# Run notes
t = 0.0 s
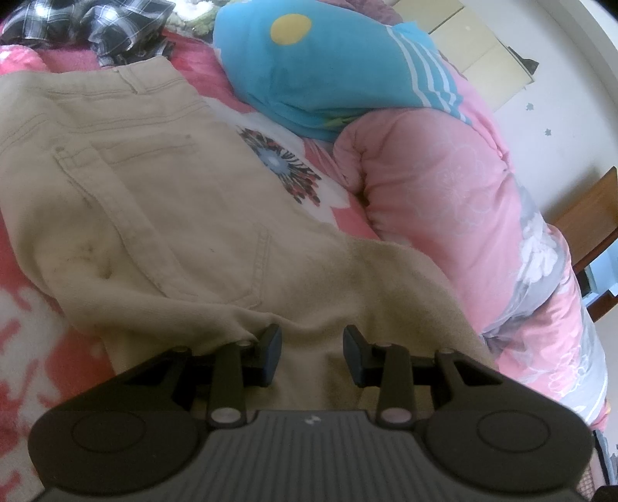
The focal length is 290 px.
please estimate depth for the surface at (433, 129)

301 mm.

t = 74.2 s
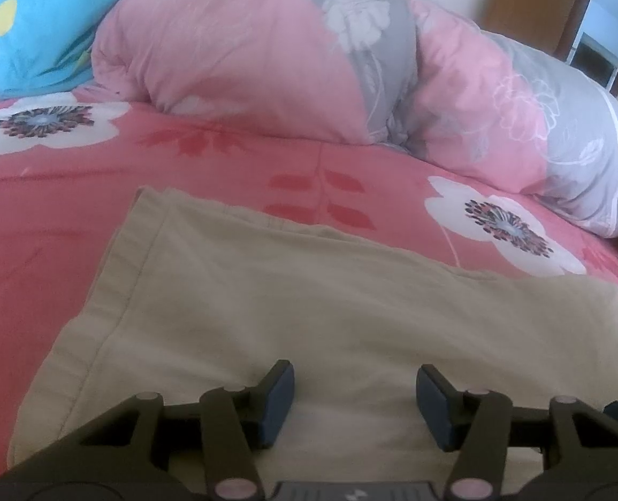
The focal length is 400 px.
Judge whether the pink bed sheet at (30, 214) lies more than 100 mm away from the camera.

Yes.

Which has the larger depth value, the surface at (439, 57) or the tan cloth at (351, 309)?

The surface at (439, 57).

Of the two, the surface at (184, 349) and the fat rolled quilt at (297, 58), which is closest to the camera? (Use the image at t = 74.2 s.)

The surface at (184, 349).

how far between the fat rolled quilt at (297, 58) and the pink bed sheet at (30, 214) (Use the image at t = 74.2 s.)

359 mm.

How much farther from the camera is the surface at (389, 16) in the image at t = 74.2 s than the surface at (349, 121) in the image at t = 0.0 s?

120 mm.

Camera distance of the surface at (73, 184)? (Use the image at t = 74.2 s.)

290 mm.

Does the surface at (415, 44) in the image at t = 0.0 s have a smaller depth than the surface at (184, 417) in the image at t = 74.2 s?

No.

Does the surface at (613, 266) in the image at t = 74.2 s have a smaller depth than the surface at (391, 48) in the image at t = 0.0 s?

No.

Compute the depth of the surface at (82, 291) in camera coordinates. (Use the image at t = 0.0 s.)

77 mm.

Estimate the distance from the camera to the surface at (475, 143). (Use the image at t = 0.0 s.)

315 mm.

